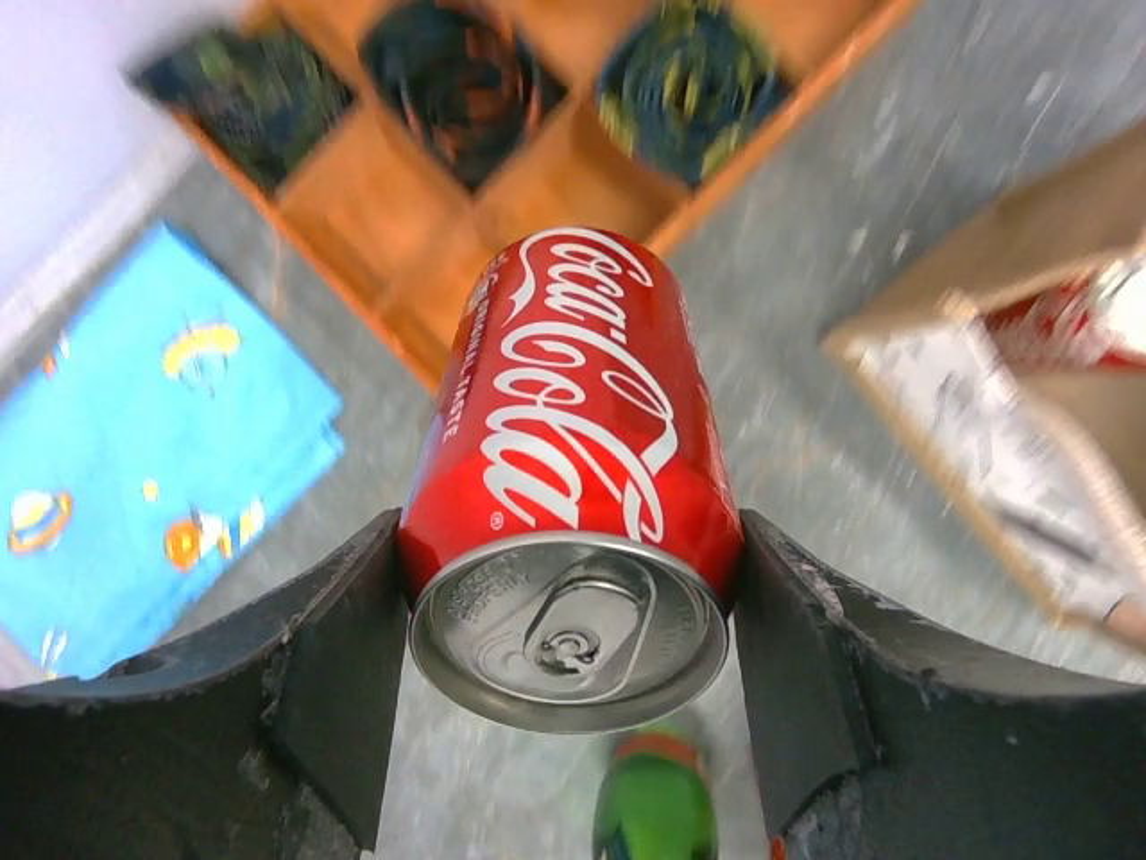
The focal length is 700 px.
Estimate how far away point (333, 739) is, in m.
0.09
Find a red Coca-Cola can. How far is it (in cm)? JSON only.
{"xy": [570, 538], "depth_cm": 10.4}
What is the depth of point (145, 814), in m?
0.06
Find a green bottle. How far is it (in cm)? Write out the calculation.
Location: (654, 801)
Endpoints: (600, 792), (708, 792)
Apparent size = 708 - 600 = 108 px
Physical size ≈ 5.9 cm
Distance from the camera = focal length × physical size / apparent size = 700 × 5.9 / 108 = 38.2 cm
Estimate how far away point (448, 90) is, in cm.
37.2
